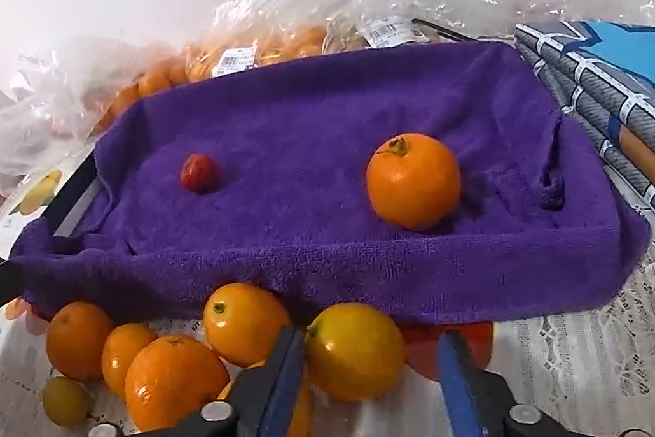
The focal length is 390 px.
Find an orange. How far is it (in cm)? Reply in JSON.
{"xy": [414, 186], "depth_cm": 15.8}
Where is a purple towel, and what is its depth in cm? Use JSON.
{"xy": [542, 234], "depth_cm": 12.6}
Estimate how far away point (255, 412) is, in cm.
7.5
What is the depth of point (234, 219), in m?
0.21
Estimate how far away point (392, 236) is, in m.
0.18
